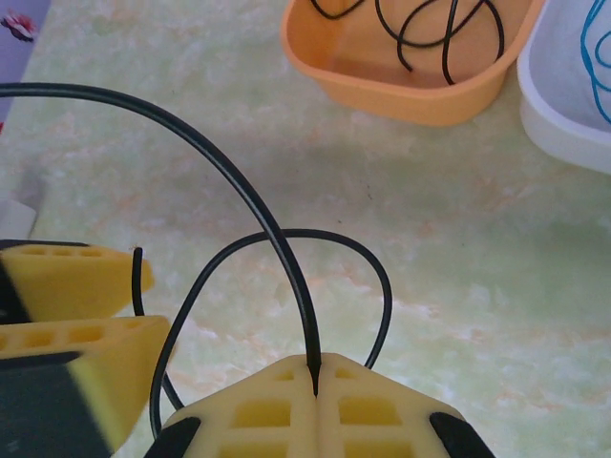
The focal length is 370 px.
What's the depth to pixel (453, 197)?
~26.4 centimetres
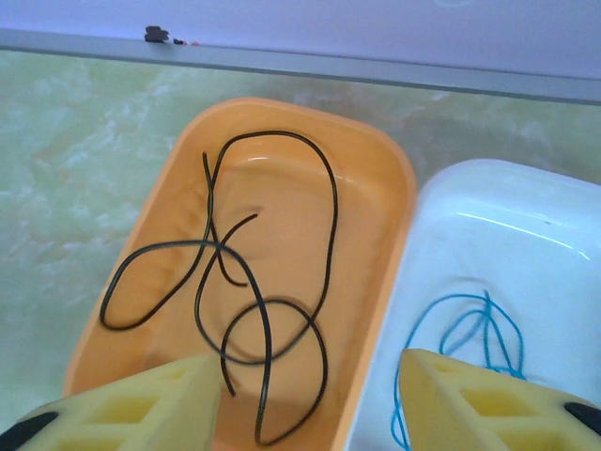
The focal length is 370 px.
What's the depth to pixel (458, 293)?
~26.5 centimetres
